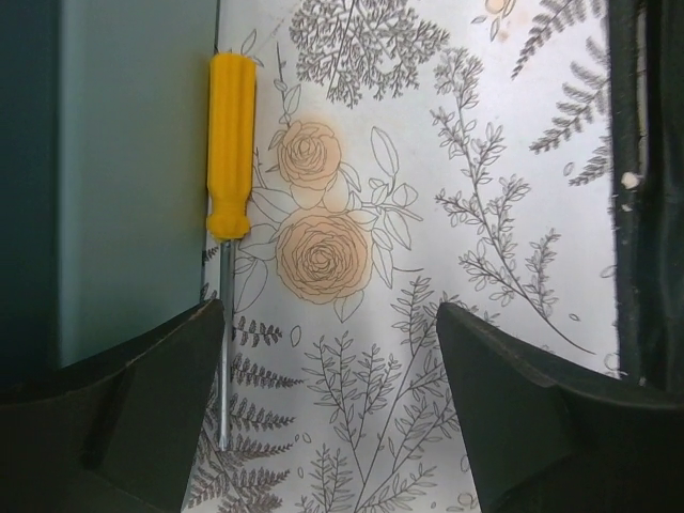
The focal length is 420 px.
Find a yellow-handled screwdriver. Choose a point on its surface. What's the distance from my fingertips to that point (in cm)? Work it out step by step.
Where the fingertips would meet: at (329, 311), depth ≈ 14.9 cm
Yellow-handled screwdriver: at (231, 72), depth ≈ 15.3 cm
Ahead = object depth - fingertip depth = 15.3 - 14.9 = 0.4 cm
Right of the fingertips ≈ -3.6 cm
Down from the fingertips ≈ -8.7 cm
Straight-line distance = sqrt(ahead^2 + right^2 + down^2) = sqrt(0.4^2 + (-3.6)^2 + (-8.7)^2) = 9.4 cm
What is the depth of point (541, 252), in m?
0.162
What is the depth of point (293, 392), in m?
0.181
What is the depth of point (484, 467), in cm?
10.6
